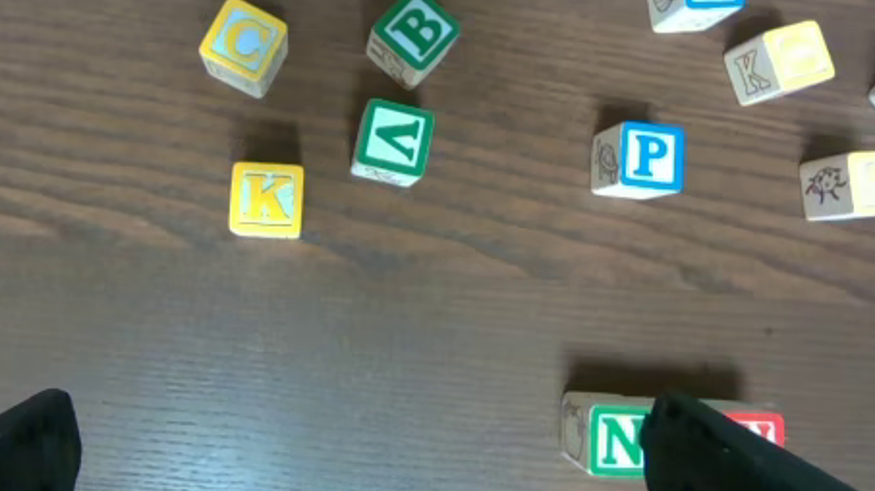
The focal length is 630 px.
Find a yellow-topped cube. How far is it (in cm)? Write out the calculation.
Pixel: (246, 39)
Edges: (209, 29), (280, 65)
Span in the image = √((280 - 209)² + (65 - 29)²) = 80 px
Physical span ≈ 3.4 cm
Distance from the camera = focal length × physical span / span in the image = 630 × 3.4 / 80 = 26.8 cm
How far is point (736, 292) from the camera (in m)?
0.313
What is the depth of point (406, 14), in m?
0.282
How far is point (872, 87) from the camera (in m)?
0.332
